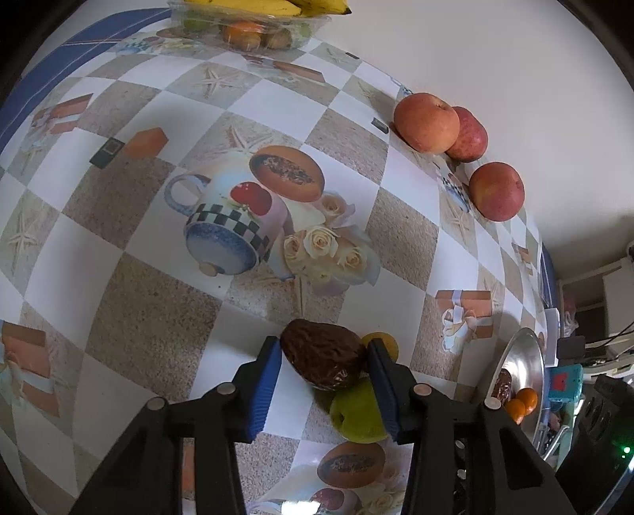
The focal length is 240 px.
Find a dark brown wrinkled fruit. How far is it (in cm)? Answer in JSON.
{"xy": [327, 355], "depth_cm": 10.8}
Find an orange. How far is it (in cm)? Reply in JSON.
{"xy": [511, 408], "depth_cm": 18.9}
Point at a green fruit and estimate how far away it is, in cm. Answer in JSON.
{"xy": [355, 415], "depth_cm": 10.6}
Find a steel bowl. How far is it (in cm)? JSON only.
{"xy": [522, 360], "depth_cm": 23.0}
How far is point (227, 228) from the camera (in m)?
0.13
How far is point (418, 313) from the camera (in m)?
0.17
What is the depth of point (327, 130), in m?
0.17
